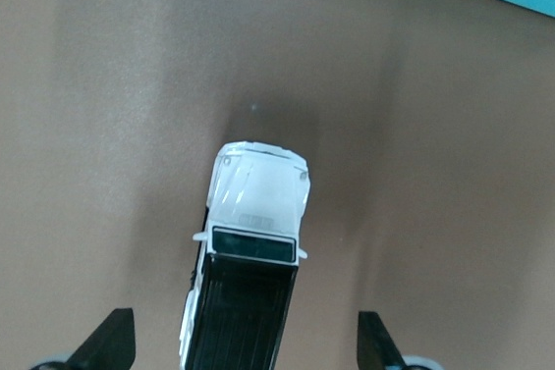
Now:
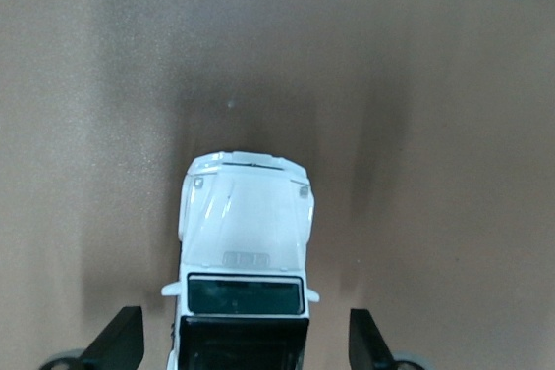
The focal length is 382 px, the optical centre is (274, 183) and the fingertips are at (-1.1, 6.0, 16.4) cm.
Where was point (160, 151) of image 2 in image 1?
[197, 137]
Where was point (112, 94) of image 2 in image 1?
[167, 91]
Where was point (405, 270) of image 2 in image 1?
[378, 250]
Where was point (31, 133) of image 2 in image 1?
[104, 115]
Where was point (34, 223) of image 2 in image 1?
[97, 182]
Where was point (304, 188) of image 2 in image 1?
[303, 174]
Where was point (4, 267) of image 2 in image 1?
[70, 213]
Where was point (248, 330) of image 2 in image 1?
[254, 269]
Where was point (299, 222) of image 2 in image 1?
[297, 199]
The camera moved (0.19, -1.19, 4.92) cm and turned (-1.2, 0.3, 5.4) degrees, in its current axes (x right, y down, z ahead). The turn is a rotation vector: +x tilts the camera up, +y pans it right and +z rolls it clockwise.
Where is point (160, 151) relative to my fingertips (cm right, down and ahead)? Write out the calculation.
In image 1: (197, 137)
Lens distortion: small
Without the rotation = (197, 137) rotated by (1.2, -0.3, -5.4) degrees = (190, 136)
Shift in x = 190 - 160 = 30 px
Pixels from centre = 190 - 274 = -84 px
Depth = (focal length × move right - pixels from centre × move ahead) / shift = (382 × 0.19 - (-84) × 4.92) / 30 = (72.58 - (-413.28)) / 30 = 485.86 / 30 = 16.2 cm
Right of the camera = (x - centre x) × depth / focal length = (160 - 274) × 16.2 / 382 = -4.8 cm
Down from the camera = (y - centre y) × depth / focal length = (151 - 183) × 16.2 / 382 = -1.4 cm
From the fingertips = (right, down, depth) - fingertips = (-4.8, -1.4, 16.2) - (-1.1, 6.0, 16.4) = (-3.7, -7.4, -0.2) cm
Between the fingers? no
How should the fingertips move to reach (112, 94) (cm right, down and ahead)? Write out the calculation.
In image 1: (167, 91)
Lens distortion: small
Without the rotation = (167, 91) rotated by (1.2, -0.3, -5.4) degrees = (156, 93)
Shift in x = 156 - 112 = 44 px
Pixels from centre = 156 - 274 = -118 px
Depth = (focal length × move right - pixels from centre × move ahead) / shift = (382 × 0.19 - (-118) × 4.92) / 44 = (72.58 - (-580.56)) / 44 = 653.14 / 44 = 14.8 cm
Right of the camera = (x - centre x) × depth / focal length = (112 - 274) × 14.8 / 382 = -6.3 cm
Down from the camera = (y - centre y) × depth / focal length = (94 - 183) × 14.8 / 382 = -3.4 cm
From the fingertips = (right, down, depth) - fingertips = (-6.3, -3.4, 14.8) - (-1.1, 6.0, 16.4) = (-5.2, -9.4, -1.6) cm
Between the fingers? no
